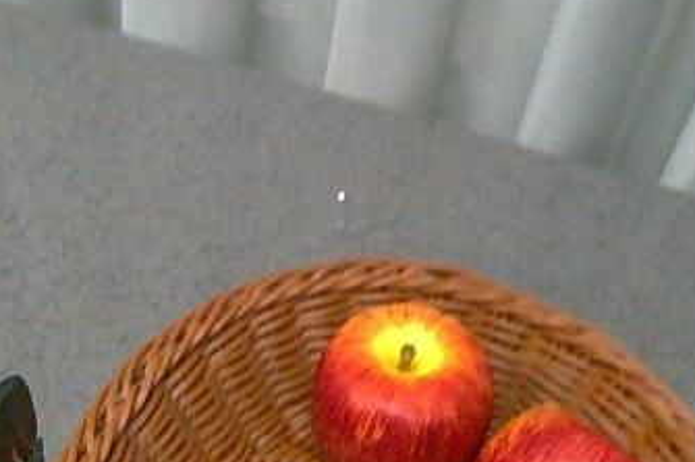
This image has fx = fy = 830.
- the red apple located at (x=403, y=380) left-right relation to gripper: right
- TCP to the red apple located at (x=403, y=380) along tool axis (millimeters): 150
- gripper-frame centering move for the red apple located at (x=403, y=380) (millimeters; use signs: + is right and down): (31, 130)
